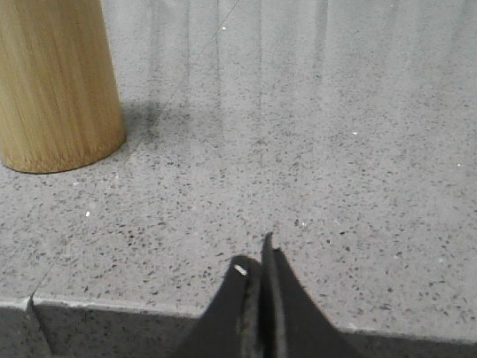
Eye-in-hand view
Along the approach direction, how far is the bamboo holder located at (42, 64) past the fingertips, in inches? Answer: I'd say 6 in.
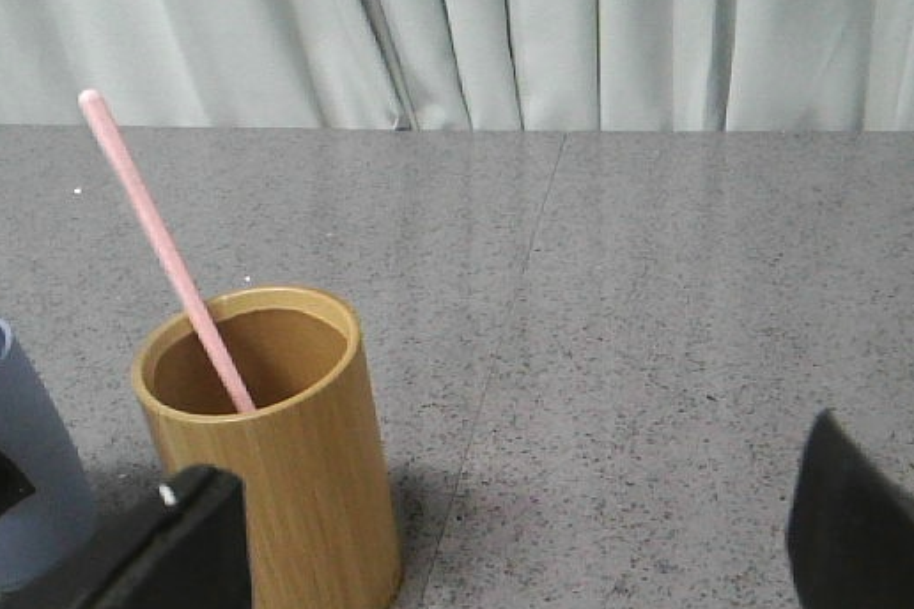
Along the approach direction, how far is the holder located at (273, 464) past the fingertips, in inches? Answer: I'd say 6 in.
